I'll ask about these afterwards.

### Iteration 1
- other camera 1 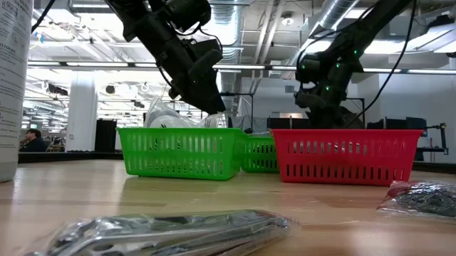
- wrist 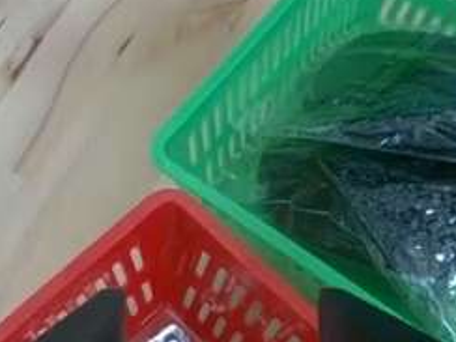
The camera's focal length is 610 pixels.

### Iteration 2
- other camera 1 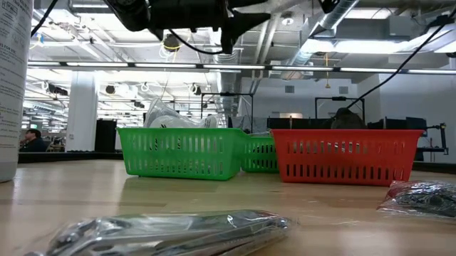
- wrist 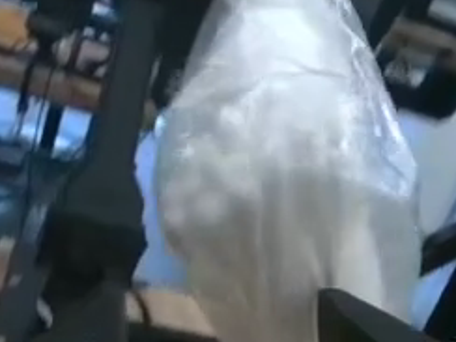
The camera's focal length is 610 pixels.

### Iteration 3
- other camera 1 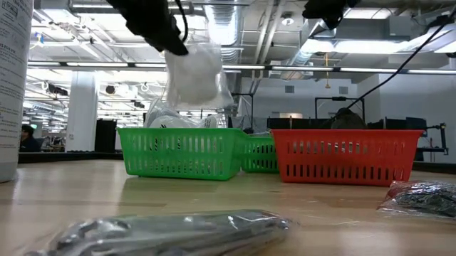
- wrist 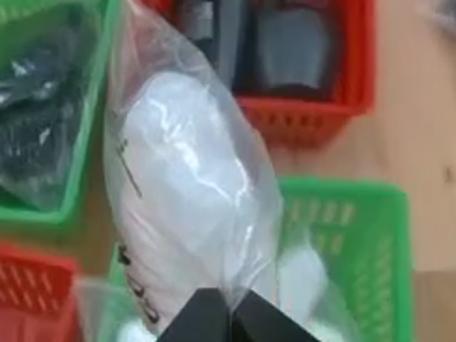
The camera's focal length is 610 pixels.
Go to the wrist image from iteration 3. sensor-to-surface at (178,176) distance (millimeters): 121
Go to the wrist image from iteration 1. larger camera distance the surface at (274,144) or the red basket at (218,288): surface at (274,144)
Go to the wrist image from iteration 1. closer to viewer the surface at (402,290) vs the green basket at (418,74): surface at (402,290)
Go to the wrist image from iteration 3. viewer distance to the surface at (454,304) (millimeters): 285
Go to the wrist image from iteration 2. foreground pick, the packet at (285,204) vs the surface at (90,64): packet at (285,204)
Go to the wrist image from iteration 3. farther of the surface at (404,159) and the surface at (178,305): surface at (404,159)
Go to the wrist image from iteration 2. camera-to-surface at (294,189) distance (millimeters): 123
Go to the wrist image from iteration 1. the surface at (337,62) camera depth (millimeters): 236
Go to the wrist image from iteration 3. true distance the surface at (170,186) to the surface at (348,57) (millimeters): 208
